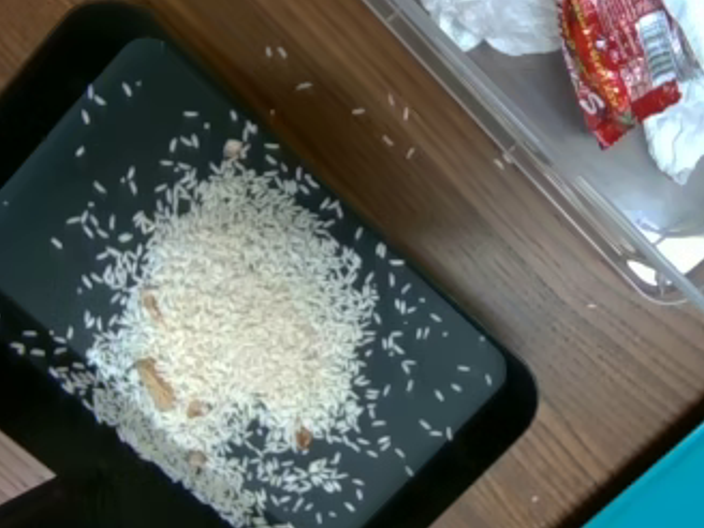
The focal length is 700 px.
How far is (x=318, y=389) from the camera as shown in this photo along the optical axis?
1.201 feet

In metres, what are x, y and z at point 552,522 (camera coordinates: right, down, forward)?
(0.110, 0.142, 0.372)

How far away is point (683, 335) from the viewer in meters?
0.348

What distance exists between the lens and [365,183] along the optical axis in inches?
13.83

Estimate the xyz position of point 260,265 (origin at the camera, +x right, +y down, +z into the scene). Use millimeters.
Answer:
(-44, 0, 358)

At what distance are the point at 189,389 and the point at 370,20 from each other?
20.5cm

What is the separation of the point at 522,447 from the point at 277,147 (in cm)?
20.2

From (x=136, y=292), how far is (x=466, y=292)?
16.6 cm

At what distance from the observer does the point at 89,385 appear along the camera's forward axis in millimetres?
380

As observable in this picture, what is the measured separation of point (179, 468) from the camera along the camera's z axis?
1.256ft

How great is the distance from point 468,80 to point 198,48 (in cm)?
13.1

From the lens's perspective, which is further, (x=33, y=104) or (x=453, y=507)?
(x=453, y=507)

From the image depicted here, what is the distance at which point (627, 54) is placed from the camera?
304 mm

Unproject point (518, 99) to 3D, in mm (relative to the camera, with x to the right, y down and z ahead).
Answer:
(81, -81, 334)

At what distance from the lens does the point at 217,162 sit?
1.158 feet

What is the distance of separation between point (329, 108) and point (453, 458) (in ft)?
0.624

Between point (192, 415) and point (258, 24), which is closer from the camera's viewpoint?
point (258, 24)

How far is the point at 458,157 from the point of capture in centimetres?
34.5

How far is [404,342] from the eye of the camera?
1.176ft

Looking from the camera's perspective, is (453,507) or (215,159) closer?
(215,159)

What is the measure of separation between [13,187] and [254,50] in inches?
5.31
